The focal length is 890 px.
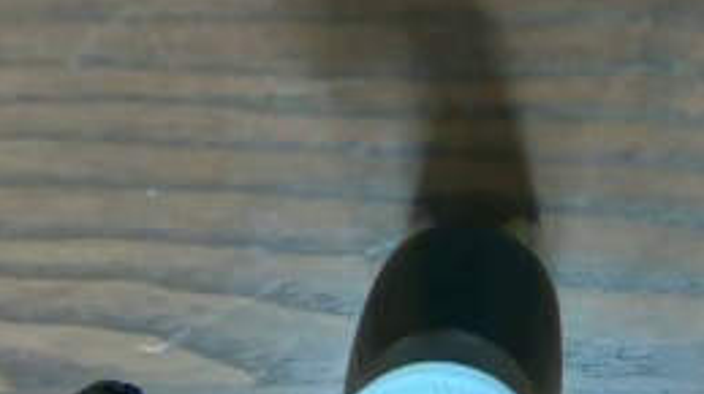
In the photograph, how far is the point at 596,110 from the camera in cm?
19.4

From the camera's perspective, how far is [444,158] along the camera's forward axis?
0.661 ft

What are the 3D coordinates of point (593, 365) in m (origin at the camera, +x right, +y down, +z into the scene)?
(0.056, 0.038, 0.201)

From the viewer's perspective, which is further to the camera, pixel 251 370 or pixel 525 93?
pixel 251 370

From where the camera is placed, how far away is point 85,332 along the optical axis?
22.3 cm

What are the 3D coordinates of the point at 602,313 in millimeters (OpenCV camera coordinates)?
(57, 27, 199)

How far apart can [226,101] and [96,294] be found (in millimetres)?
56

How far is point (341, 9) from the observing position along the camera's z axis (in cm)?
20.2

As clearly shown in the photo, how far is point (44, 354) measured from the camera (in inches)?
8.87

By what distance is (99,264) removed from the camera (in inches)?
8.66

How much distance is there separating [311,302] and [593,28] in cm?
9.1

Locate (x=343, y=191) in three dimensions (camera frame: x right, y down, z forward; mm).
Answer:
(-1, -2, 207)

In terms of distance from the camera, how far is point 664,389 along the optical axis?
0.653ft

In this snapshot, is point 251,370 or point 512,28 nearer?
point 512,28

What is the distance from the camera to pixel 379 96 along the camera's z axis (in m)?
0.203

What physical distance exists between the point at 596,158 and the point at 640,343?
4.3 cm

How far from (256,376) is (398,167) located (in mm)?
60

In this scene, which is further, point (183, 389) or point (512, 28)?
point (183, 389)

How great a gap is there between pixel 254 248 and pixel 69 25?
6.8 centimetres

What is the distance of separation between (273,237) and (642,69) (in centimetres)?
9.3

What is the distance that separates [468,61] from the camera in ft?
0.649
